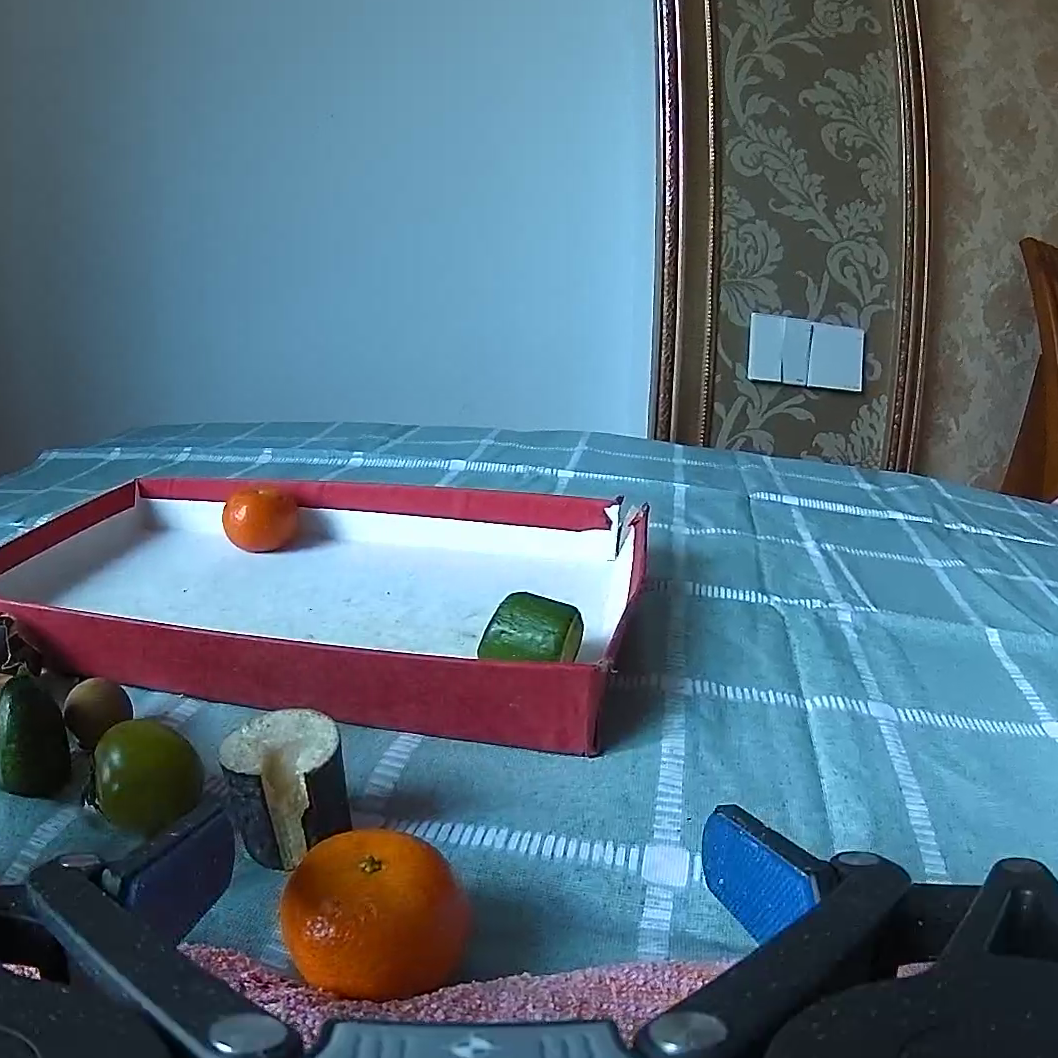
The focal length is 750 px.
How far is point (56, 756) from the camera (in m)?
0.223
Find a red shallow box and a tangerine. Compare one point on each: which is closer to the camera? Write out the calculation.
Red shallow box: pixel (317, 668), depth: about 25.5 cm
Tangerine: pixel (260, 519), depth: about 40.4 cm
Depths: 25.5 < 40.4
Closer to the camera: red shallow box
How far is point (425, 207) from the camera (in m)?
0.864
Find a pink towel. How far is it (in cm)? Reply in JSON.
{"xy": [577, 987], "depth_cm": 14.8}
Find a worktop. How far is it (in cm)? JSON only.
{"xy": [926, 619], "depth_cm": 34.8}
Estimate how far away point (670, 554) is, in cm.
43.1
